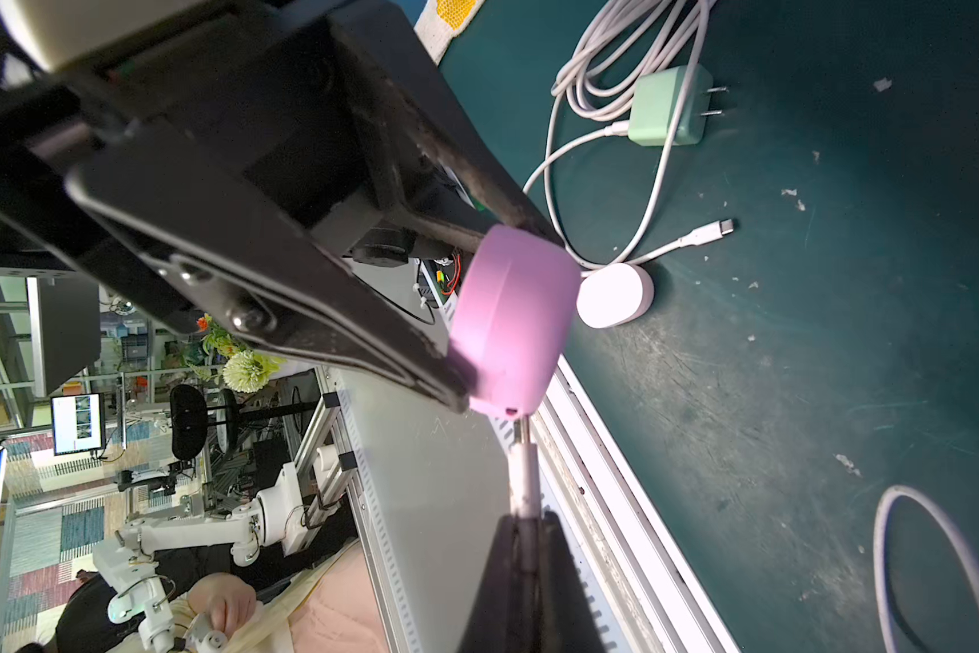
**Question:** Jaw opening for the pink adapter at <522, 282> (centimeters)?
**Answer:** Around 2.6 cm, I'd say.

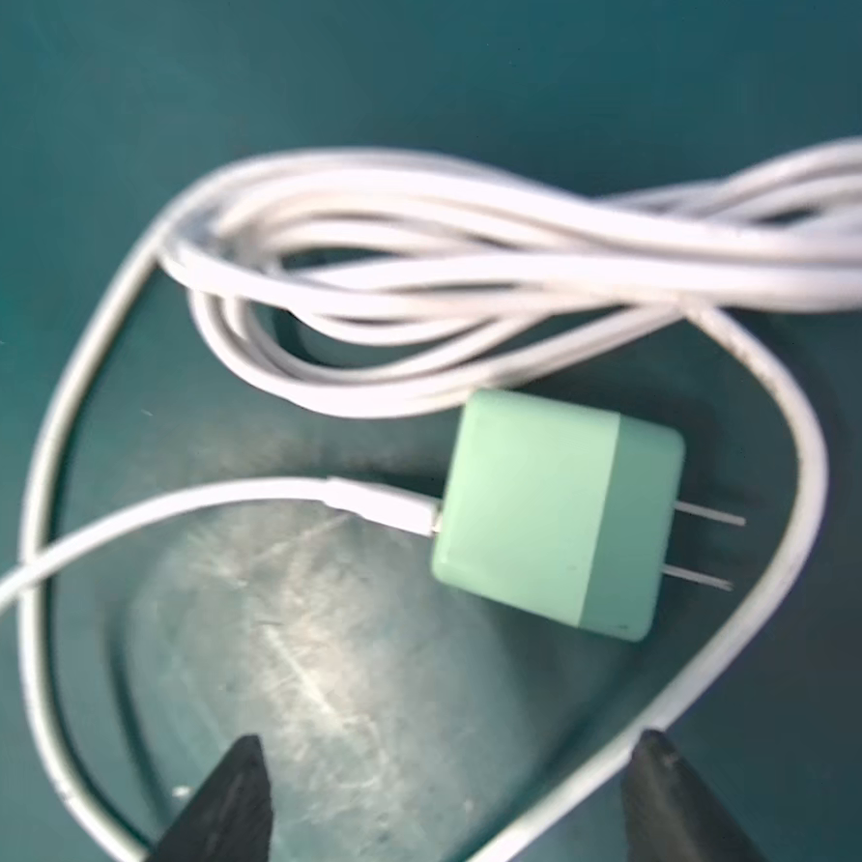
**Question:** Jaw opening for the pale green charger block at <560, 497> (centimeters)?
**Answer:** Around 4.5 cm, I'd say.

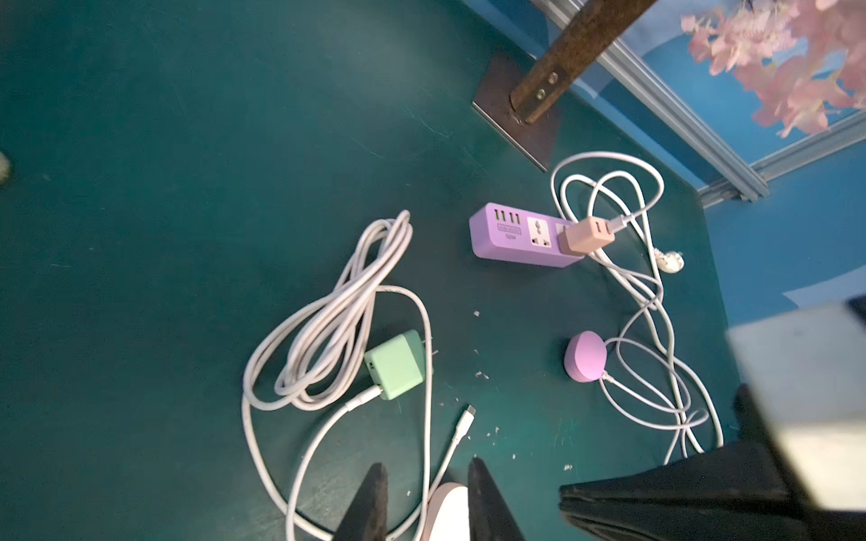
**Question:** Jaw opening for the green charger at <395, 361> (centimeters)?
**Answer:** Around 4.5 cm, I'd say.

